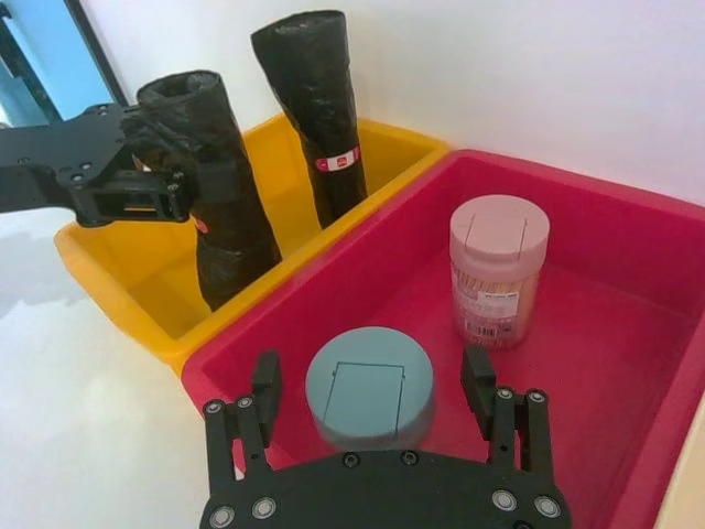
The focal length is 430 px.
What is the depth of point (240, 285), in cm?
26.1
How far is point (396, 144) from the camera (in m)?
0.339
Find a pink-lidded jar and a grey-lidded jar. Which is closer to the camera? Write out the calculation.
Pink-lidded jar: pixel (498, 269), depth ≈ 21.1 cm
Grey-lidded jar: pixel (370, 410), depth ≈ 15.7 cm
Depths: 15.7 < 21.1
Answer: grey-lidded jar
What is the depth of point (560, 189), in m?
0.264
